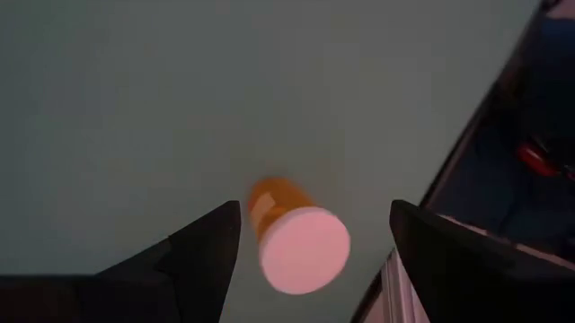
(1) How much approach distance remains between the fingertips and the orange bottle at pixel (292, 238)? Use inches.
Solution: 1.1 inches.
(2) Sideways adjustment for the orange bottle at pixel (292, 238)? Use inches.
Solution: Left by 0.4 inches.
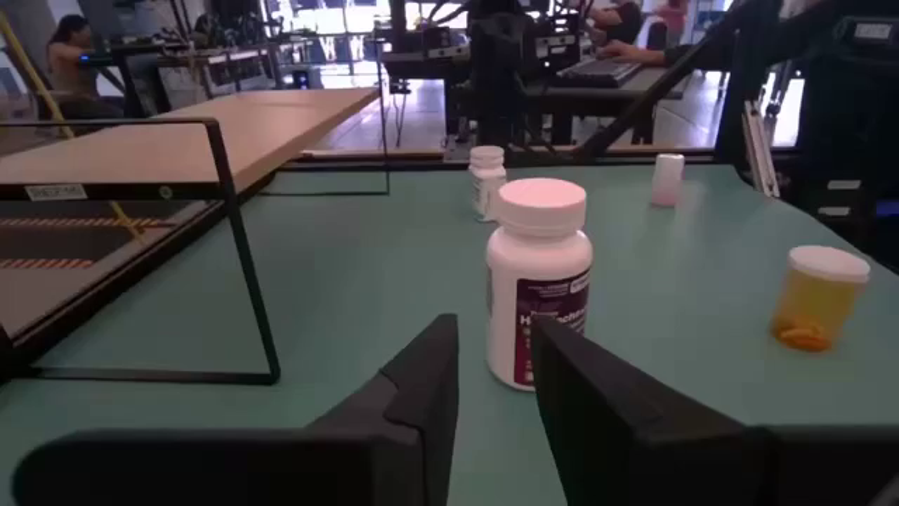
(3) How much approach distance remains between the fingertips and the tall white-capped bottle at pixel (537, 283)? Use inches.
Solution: 5.8 inches.
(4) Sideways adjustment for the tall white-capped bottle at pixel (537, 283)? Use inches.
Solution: Right by 1.5 inches.
